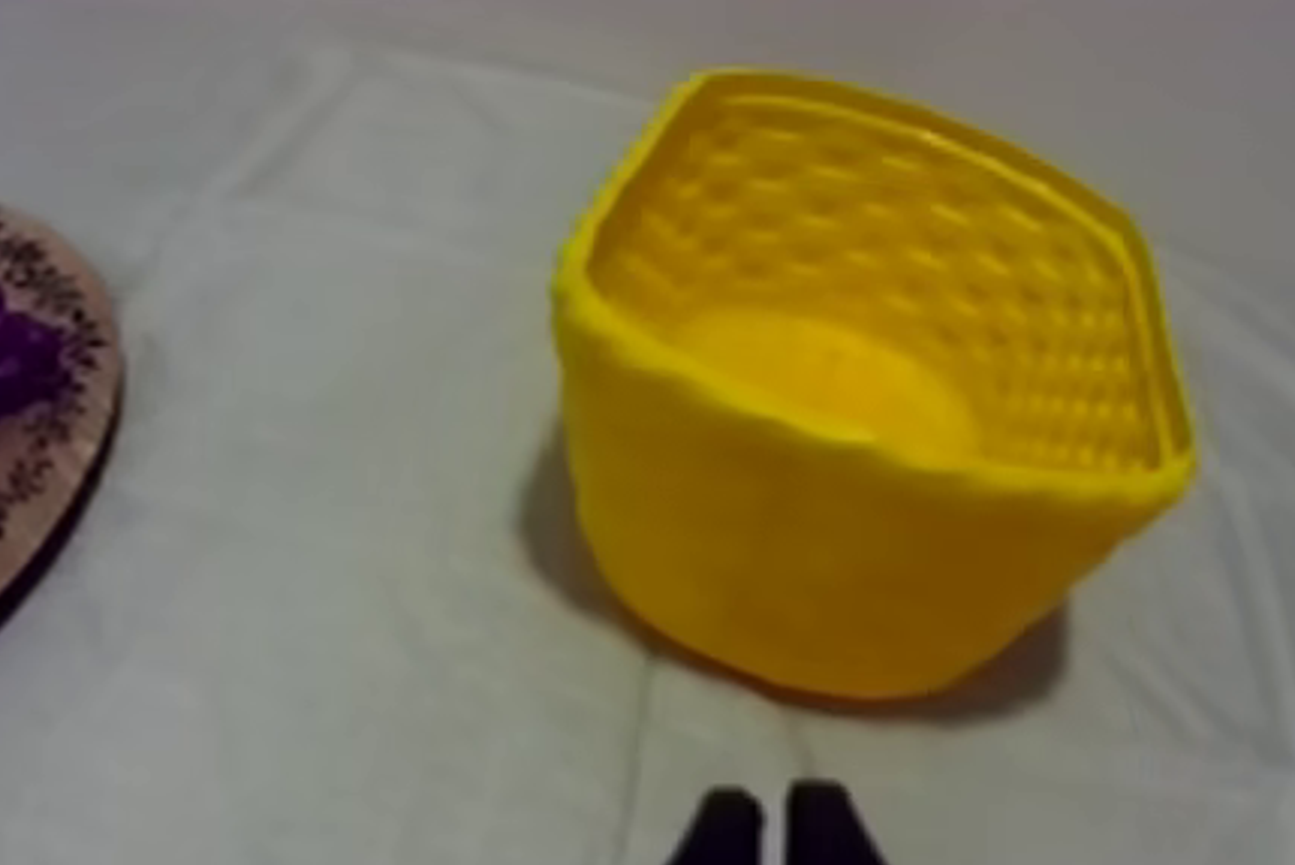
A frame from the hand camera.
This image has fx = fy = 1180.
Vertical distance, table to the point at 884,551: 74 mm
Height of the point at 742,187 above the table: 59 mm
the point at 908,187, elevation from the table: 73 mm
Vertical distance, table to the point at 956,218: 67 mm
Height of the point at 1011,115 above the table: 44 mm
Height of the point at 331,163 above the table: 0 mm
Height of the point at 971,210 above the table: 72 mm
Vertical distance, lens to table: 266 mm
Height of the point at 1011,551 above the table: 82 mm
